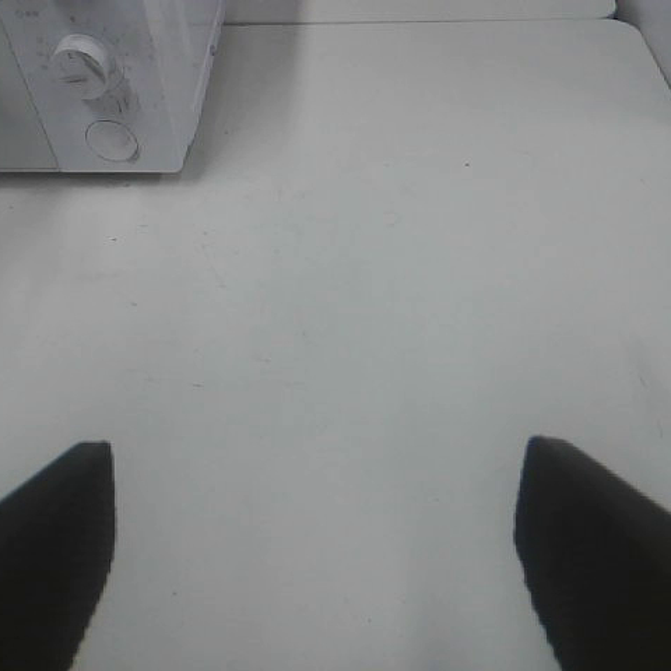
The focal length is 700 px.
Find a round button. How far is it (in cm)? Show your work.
Location: (112, 140)
Edges: (87, 141), (136, 141)
Size in the image = 136 - 87 = 49 px
True size: about 3.5 cm
Distance = focal length * true size / size in the image = 700 * 3.5 / 49 = 50.0 cm
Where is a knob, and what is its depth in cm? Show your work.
Location: (84, 62)
Edges: (69, 87), (103, 44)
Size in the image = sqrt((103 - 69)^2 + (87 - 44)^2) = 55 px
True size: about 3.6 cm
Distance = focal length * true size / size in the image = 700 * 3.6 / 55 = 45.8 cm
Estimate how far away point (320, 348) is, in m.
0.432
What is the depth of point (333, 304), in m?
0.456
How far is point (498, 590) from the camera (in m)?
0.335
